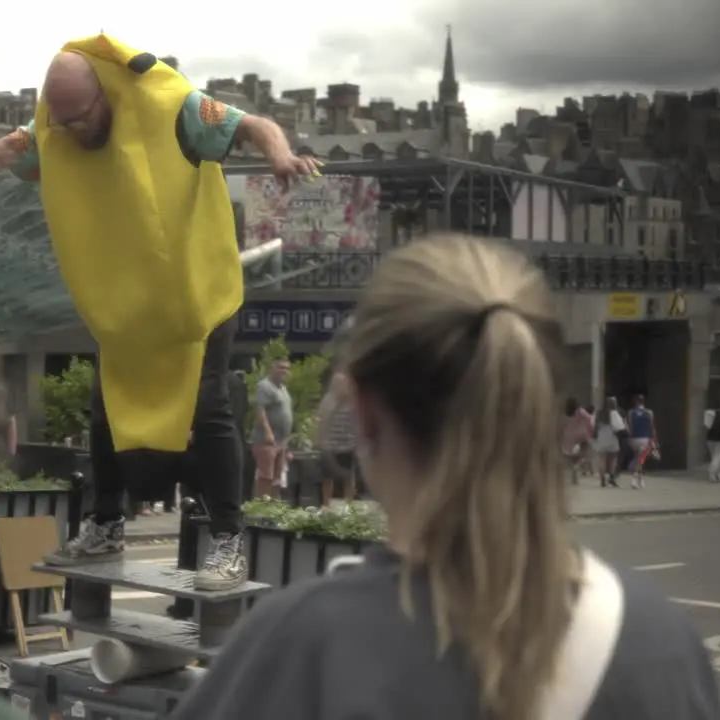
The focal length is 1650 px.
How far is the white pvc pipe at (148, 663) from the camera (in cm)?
506.2
